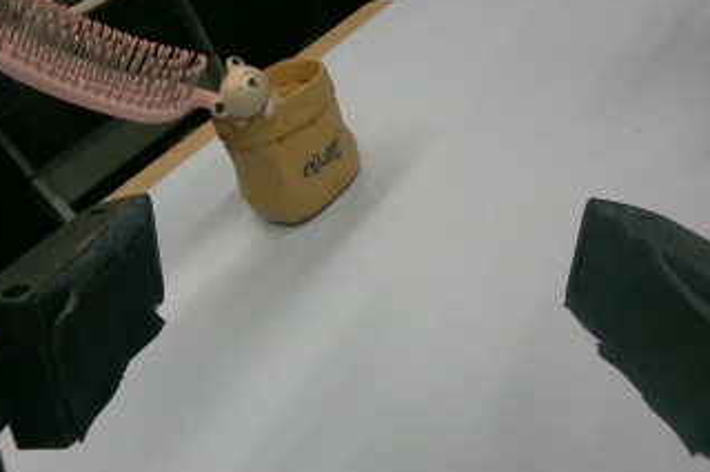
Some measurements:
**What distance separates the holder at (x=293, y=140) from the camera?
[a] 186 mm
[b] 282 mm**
b

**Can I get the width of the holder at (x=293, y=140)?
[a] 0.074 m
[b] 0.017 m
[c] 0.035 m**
a

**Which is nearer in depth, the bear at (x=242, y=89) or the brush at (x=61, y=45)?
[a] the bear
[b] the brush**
b

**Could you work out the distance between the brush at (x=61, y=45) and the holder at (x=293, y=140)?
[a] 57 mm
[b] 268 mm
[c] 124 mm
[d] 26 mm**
c

